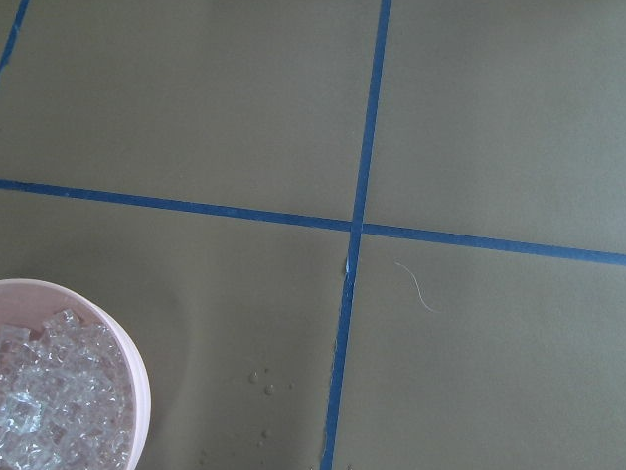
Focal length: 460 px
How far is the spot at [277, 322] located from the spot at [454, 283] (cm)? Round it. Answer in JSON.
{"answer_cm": 17}
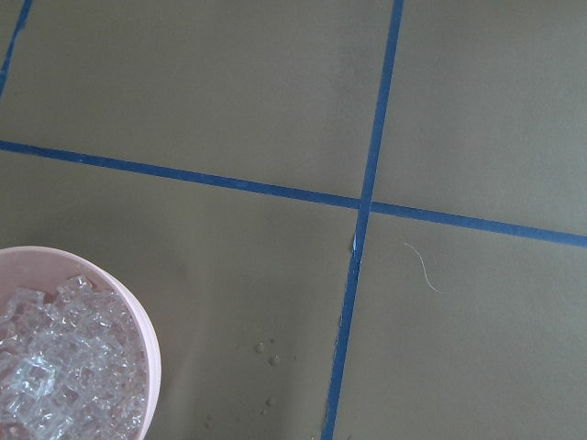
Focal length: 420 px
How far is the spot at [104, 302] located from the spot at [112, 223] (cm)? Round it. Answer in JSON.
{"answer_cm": 8}
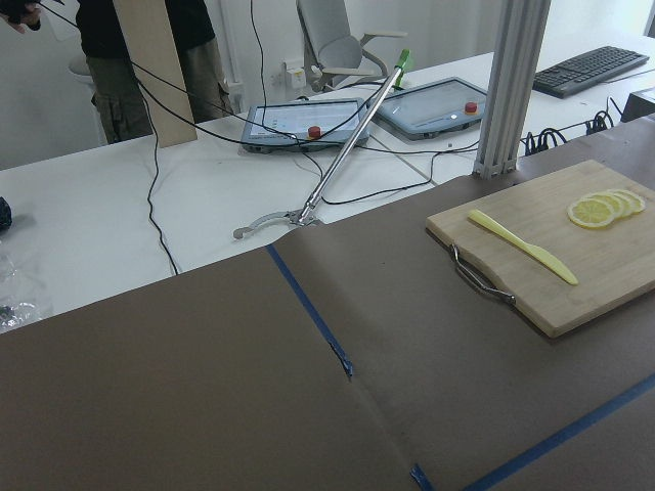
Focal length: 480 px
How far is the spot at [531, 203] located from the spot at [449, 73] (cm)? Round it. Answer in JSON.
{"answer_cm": 85}
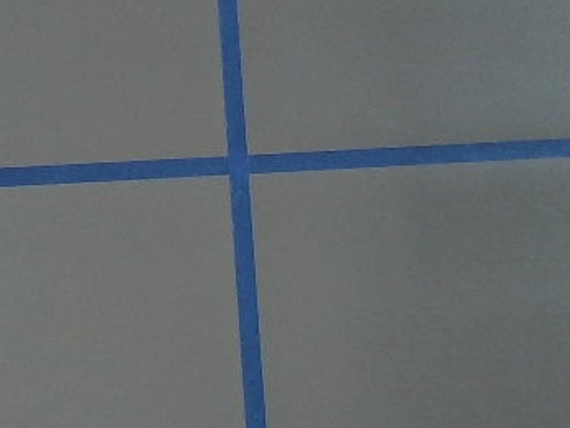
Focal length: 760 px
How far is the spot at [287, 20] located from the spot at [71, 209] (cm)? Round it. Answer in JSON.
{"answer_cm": 15}
